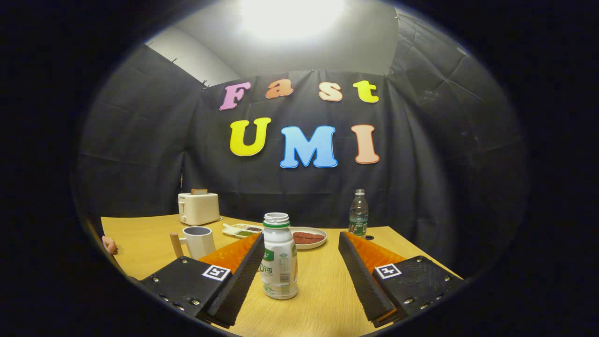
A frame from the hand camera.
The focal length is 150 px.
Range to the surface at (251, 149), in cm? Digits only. 103.2
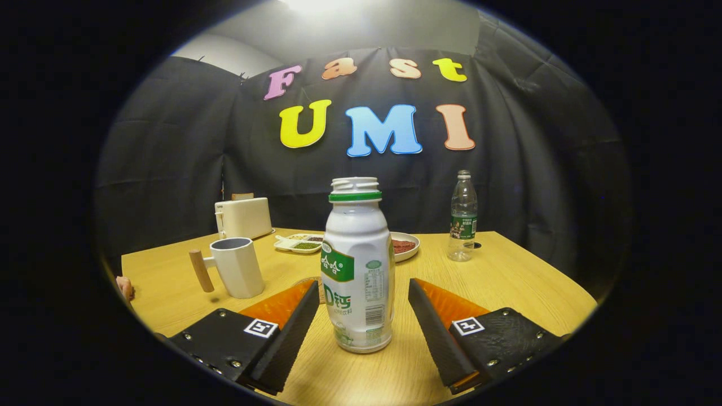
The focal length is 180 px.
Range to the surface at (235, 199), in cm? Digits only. 62.3
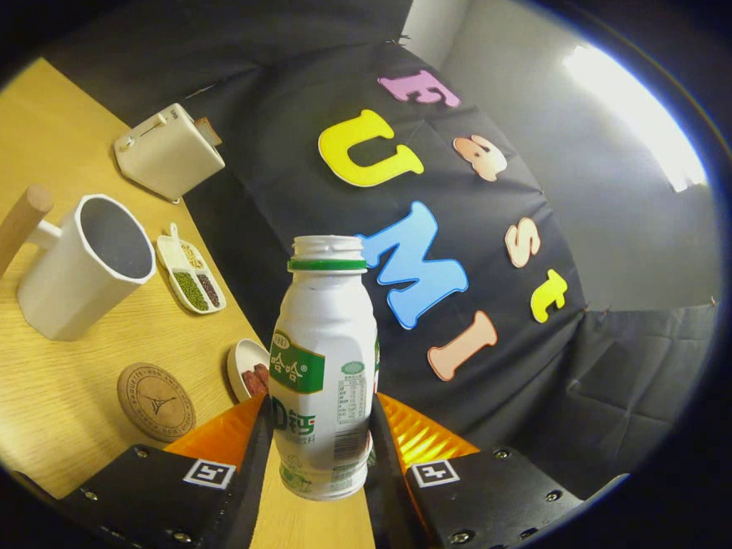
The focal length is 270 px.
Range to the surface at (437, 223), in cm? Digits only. 93.9
